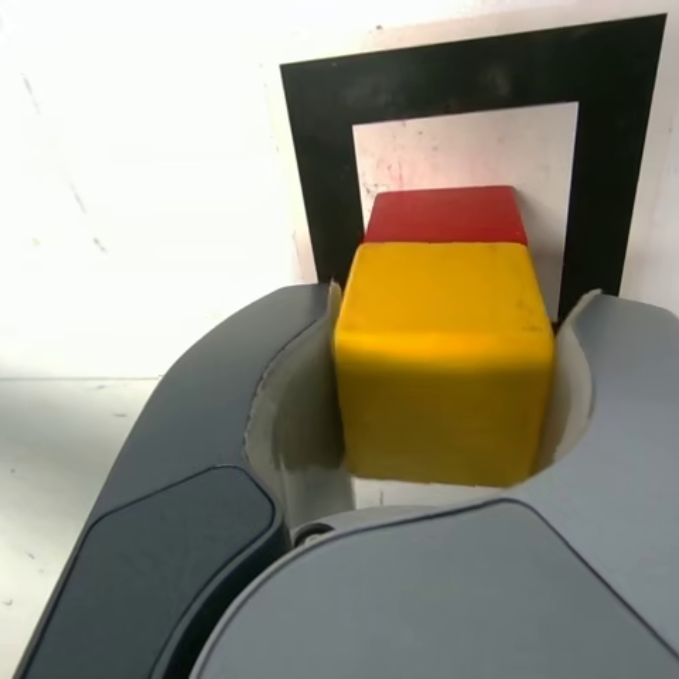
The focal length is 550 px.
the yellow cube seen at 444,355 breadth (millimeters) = 39
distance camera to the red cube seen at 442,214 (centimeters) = 14.8
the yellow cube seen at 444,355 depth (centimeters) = 9.9
